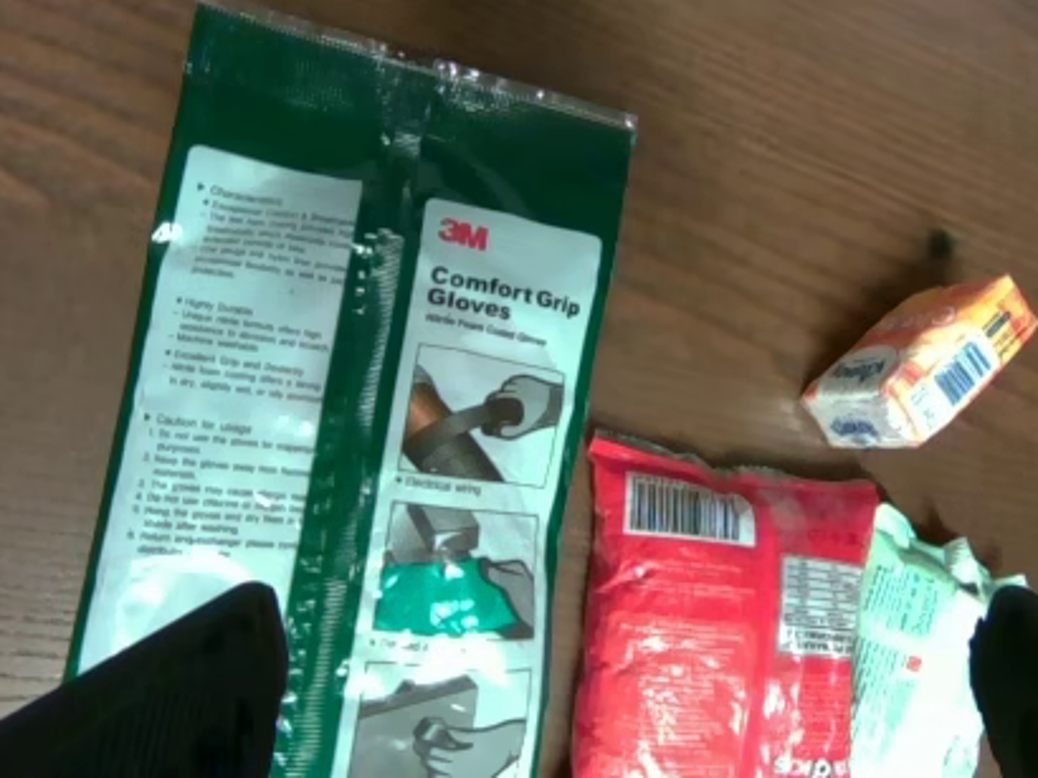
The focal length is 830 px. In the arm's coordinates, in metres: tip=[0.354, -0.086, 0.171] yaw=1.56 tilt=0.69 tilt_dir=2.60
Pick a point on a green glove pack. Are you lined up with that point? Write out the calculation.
Green glove pack: pixel (391, 209)
Going straight down, the gripper lands at: (404, 517)
Offset right in the picture ≈ -0.007 m
Offset up in the picture ≈ 0.094 m
Picture right, in the arm's axes = (cos(yaw), sin(yaw)) = (cos(1.56), sin(1.56)) = (0.011, 1.000)
Picture up, in the arm's axes = (-sin(yaw), cos(yaw)) = (-1.000, 0.011)
Move = offset right × picture right + offset up × picture up = -0.007 × (0.011, 1.000) + 0.094 × (-1.000, 0.011) = (-0.094, -0.006) m
Goal = tip + move = (0.354, -0.086) + (-0.094, -0.006) = (0.260, -0.092) m
Distance to move = √((-0.094)² + (-0.006)²) = 0.094 m
Lined up (within 0.02 m)? 0.094 ≥ 0.02, so no
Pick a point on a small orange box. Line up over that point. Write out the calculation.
Small orange box: pixel (935, 350)
Going straight down, the gripper lands at: (404, 517)
Offset right in the picture ≈ 0.169 m
Offset up in the picture ≈ 0.055 m
Picture right, in the arm's axes = (cos(yaw), sin(yaw)) = (cos(1.56), sin(1.56)) = (0.011, 1.000)
Picture up, in the arm's axes = (-sin(yaw), cos(yaw)) = (-1.000, 0.011)
Move = offset right × picture right + offset up × picture up = 0.169 × (0.011, 1.000) + 0.055 × (-1.000, 0.011) = (-0.053, 0.170) m
Goal = tip + move = (0.354, -0.086) + (-0.053, 0.170) = (0.301, 0.084) m
Distance to move = √((-0.053)² + 0.170²) = 0.178 m
Lined up before moving (within 0.02 m)? 0.178 ≥ 0.02, so no
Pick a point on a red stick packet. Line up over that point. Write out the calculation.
Red stick packet: pixel (722, 609)
Going straight down, the gripper lands at: (404, 517)
Offset right in the picture ≈ 0.098 m
Offset up in the picture ≈ -0.030 m
Picture right, in the arm's axes = (cos(yaw), sin(yaw)) = (cos(1.56), sin(1.56)) = (0.011, 1.000)
Picture up, in the arm's axes = (-sin(yaw), cos(yaw)) = (-1.000, 0.011)
Move = offset right × picture right + offset up × picture up = 0.098 × (0.011, 1.000) + (-0.030) × (-1.000, 0.011) = (0.031, 0.098) m
Goal = tip + move = (0.354, -0.086) + (0.031, 0.098) = (0.385, 0.012) m
Distance to move = √(0.031² + 0.098²) = 0.103 m
Lined up before moving (within 0.02 m)? 0.103 ≥ 0.02, so no
